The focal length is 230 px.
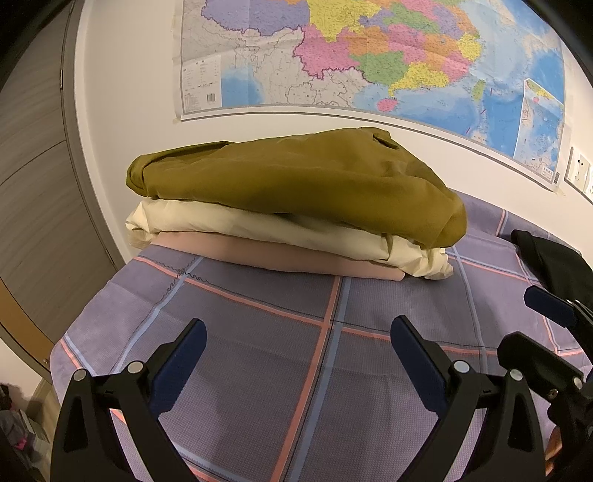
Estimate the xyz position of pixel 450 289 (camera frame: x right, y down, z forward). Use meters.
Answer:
(0.187, 0.049, 0.223)

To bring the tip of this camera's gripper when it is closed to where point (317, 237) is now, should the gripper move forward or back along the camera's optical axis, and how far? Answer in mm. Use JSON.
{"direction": "forward", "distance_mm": 78}

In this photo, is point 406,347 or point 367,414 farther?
point 367,414

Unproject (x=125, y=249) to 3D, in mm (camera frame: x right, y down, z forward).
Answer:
(-970, -1, 1020)

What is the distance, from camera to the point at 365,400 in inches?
5.47

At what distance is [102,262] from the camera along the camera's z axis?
2.931 feet

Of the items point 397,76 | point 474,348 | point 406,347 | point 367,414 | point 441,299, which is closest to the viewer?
point 406,347

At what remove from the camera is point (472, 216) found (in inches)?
13.57

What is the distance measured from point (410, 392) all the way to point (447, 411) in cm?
12.3

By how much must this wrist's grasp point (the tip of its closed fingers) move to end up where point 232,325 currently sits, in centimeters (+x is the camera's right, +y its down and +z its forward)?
(-5.8, 3.5, 6.2)

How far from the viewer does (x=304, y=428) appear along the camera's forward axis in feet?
0.406

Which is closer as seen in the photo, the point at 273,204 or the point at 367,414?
the point at 367,414

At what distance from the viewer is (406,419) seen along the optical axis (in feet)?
0.396

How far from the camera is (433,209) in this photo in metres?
0.188

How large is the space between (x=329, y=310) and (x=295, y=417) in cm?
10.6

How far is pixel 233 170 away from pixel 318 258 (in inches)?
4.94

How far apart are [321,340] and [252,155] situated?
9.27 inches

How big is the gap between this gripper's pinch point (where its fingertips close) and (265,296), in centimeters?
9.6

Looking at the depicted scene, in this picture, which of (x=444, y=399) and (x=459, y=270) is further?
(x=459, y=270)

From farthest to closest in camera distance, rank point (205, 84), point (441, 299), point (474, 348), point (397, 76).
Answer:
point (205, 84)
point (397, 76)
point (441, 299)
point (474, 348)

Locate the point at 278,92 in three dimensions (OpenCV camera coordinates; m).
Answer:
(-0.035, -0.314, 0.370)

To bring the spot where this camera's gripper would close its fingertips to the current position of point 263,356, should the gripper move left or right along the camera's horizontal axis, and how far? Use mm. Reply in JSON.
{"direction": "left", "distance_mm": 27}

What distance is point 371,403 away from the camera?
0.449 feet

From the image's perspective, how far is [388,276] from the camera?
229mm

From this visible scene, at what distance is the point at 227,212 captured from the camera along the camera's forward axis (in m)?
0.226

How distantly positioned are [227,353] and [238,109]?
0.473 m

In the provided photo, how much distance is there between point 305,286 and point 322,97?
0.348 metres
